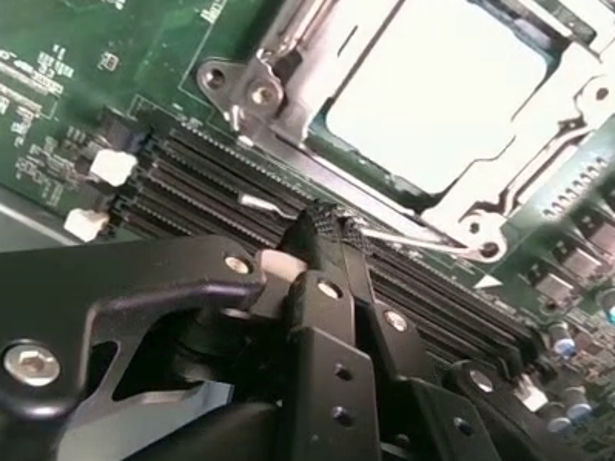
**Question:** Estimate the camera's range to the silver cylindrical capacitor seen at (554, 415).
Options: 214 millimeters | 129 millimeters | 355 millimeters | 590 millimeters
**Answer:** 214 millimeters

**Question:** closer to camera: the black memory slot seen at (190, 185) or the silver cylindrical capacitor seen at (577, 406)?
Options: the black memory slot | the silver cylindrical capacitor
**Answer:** the black memory slot

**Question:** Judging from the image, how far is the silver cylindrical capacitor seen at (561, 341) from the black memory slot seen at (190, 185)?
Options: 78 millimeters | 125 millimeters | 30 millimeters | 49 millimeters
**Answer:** 125 millimeters

